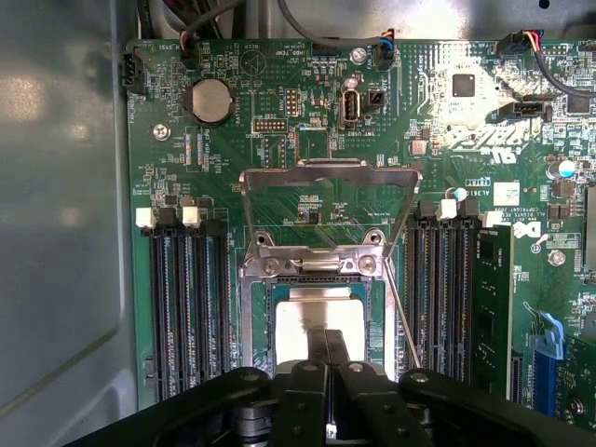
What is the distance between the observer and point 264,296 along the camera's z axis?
17.9 centimetres

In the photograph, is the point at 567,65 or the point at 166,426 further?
the point at 567,65

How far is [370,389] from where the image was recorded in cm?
9.3

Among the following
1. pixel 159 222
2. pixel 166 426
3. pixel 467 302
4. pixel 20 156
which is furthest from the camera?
pixel 467 302

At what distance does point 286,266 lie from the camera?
0.177m

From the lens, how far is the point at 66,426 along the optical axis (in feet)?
0.430

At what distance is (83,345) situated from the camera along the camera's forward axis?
14.2 cm

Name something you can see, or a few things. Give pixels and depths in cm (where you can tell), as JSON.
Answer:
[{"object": "metal-framed socket", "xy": [256, 308], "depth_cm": 18.0}, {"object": "thin retention lever", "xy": [403, 316], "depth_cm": 16.5}, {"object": "green motherboard", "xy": [279, 85], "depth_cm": 17.7}, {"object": "cpu", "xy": [307, 322]}]

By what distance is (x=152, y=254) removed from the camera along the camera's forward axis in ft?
0.574

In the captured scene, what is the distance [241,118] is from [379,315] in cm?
11.8

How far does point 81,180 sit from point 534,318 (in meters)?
0.222

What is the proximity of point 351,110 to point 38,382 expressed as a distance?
0.156m

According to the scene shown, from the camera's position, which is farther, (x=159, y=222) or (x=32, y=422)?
(x=159, y=222)

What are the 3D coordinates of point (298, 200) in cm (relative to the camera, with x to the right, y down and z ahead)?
(0.0, -1.3, 18.1)

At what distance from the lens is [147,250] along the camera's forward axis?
177 millimetres

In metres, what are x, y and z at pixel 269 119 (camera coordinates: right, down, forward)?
(-0.014, -0.052, 0.178)

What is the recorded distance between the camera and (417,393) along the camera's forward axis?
94 mm

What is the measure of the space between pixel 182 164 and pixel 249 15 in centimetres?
8.6
